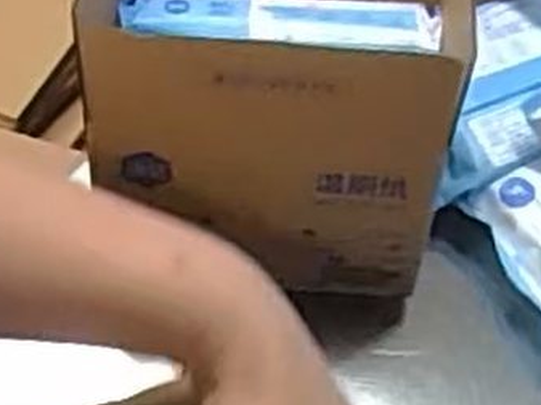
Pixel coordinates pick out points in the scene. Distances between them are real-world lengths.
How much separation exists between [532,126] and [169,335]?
25.7cm

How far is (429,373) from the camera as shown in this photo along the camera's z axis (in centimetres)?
61.9

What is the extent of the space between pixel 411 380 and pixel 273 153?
0.18m

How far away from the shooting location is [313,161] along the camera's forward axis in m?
0.51

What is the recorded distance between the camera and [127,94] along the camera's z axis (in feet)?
1.58

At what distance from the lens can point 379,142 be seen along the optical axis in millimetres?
492

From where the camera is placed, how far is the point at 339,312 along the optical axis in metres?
0.59

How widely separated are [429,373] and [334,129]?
18.7 cm

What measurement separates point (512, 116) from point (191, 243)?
24.6 cm

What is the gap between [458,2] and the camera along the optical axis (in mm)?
553

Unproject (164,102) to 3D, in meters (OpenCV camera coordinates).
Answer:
(-0.043, -0.041, 0.482)

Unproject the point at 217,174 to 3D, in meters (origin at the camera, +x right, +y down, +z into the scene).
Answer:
(-0.023, -0.012, 0.515)

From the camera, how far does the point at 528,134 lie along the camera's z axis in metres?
0.60

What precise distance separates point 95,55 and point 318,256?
0.492 ft

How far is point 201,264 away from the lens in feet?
1.37

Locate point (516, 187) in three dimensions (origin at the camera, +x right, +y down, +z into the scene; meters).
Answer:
(0.125, -0.008, 0.593)

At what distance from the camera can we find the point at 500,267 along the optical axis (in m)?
0.59

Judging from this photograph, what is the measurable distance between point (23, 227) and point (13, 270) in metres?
0.01
